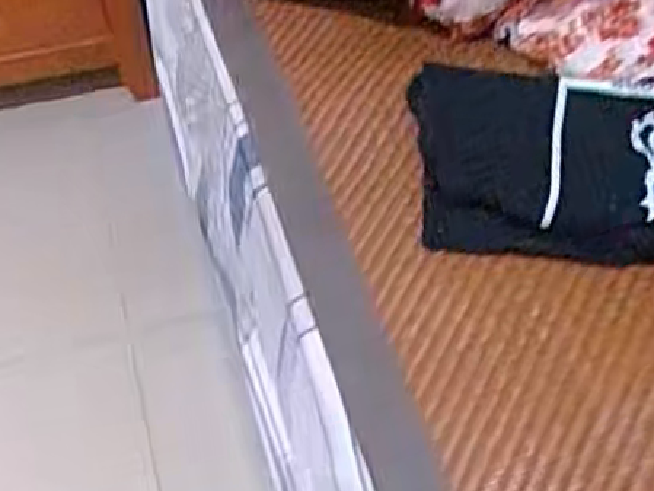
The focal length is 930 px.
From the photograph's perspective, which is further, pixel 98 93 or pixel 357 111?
pixel 98 93

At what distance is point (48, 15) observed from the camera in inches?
54.04

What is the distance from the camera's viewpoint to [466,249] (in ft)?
2.11

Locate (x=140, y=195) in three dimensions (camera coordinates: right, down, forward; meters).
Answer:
(-0.287, -0.076, 1.435)

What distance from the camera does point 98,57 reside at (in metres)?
1.42

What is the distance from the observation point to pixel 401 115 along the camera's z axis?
72.9cm

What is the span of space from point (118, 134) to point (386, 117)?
867mm

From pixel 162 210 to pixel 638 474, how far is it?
1.00 metres

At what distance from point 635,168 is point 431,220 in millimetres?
142

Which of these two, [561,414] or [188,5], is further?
[188,5]

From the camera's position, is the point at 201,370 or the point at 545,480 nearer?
the point at 545,480

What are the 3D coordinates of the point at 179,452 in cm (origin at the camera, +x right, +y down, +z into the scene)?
(-22.5, 31.6, 143.2)

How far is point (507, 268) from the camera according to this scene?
0.64 meters

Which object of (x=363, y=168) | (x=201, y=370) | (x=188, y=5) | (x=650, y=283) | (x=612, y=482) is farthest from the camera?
(x=201, y=370)

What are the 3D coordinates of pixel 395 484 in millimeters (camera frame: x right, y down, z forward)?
(41, 145, 571)

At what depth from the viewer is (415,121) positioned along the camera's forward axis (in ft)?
2.37

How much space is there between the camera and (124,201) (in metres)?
1.48

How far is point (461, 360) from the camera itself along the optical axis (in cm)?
60.3

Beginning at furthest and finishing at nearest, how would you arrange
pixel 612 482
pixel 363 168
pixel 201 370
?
1. pixel 201 370
2. pixel 363 168
3. pixel 612 482

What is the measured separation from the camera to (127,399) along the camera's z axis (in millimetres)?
1402

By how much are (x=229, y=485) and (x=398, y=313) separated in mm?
938

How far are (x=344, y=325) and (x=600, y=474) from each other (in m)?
0.19

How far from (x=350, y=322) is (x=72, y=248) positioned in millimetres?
899
